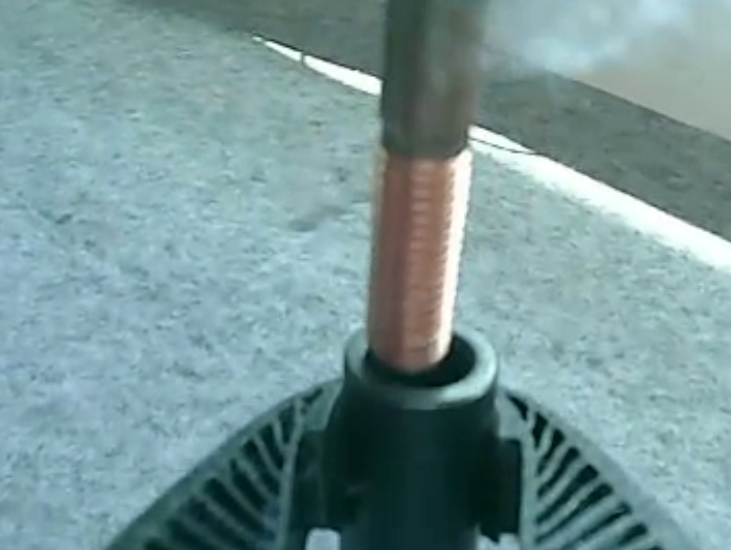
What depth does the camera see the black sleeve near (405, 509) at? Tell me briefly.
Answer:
Looks like 0.113 m.
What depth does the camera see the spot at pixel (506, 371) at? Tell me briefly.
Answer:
Looks like 0.319 m.
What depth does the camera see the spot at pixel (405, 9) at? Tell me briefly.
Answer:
Looks like 0.085 m.
